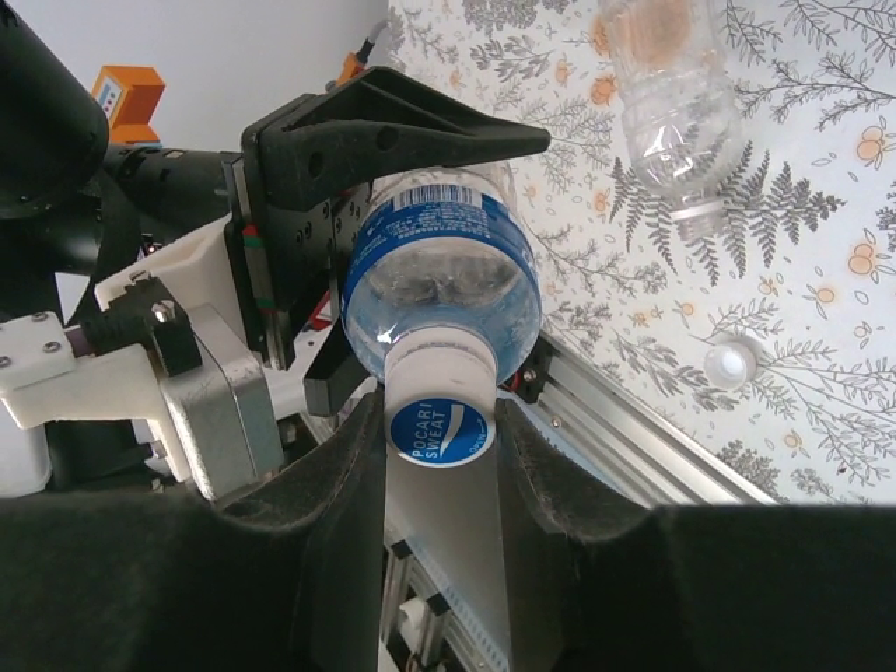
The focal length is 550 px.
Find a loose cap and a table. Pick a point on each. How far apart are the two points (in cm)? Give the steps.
Loose cap: at (728, 364), depth ≈ 36.5 cm
Table: at (826, 434), depth ≈ 32.9 cm
Gap in the image plane ≈ 5.8 cm
Depth gap = 36.5 - 32.9 = 3.6 cm
Total distance = √(gap in the image plane² + depth gap²) = √(5.8² + 3.6²) = 6.8 cm
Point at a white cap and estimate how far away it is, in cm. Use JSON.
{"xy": [440, 409], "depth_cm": 13.2}
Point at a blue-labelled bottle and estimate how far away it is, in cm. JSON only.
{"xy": [445, 275], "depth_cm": 15.9}
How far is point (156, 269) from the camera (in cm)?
15.2
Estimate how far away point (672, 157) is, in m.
0.371
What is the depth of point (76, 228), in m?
0.207
